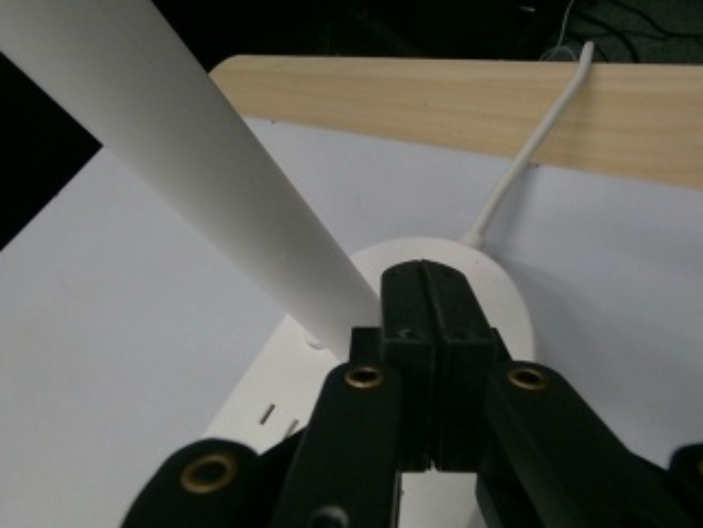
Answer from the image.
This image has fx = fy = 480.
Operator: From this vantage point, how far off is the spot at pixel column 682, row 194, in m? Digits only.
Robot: 0.178
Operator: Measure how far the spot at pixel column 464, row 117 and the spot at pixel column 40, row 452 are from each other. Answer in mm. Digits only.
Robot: 302
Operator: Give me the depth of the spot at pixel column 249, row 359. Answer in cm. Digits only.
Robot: 22.8
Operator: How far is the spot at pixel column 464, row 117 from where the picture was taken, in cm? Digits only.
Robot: 28.8
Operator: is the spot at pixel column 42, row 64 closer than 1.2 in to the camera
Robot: No.
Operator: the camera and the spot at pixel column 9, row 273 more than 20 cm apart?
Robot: Yes.
